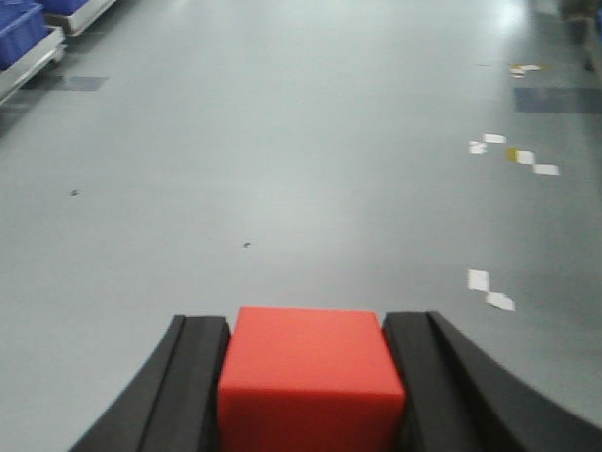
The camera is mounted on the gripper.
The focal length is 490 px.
3D distance between the surface at [145, 285] and the smooth grey floor at [284, 141]: 76 cm
the smooth grey floor at [284, 141] camera depth: 186 cm
camera-to-surface at [555, 56] distance: 232 cm
the surface at [237, 231] depth estimate: 154 cm
